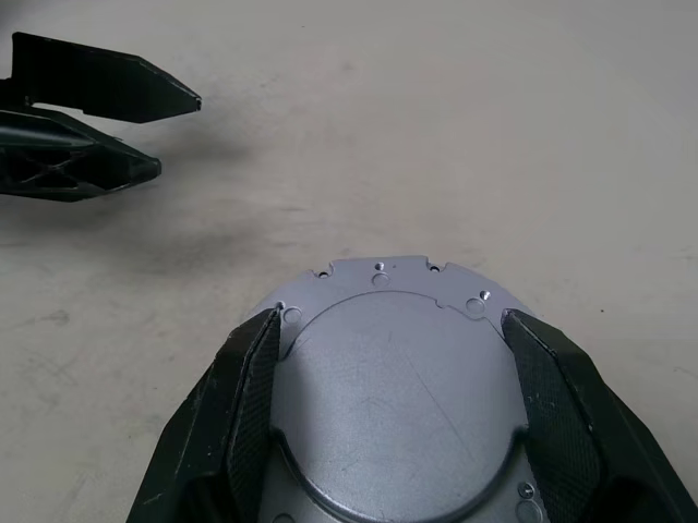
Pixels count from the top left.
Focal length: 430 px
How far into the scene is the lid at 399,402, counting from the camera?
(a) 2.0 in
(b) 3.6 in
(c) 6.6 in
b
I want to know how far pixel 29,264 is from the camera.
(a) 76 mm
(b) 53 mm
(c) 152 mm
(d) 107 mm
c
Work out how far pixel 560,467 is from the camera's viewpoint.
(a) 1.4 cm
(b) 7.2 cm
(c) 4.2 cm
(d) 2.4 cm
b
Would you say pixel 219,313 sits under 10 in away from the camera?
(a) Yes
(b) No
a
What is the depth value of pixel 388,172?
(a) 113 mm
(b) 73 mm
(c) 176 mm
c
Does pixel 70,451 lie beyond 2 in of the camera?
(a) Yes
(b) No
a
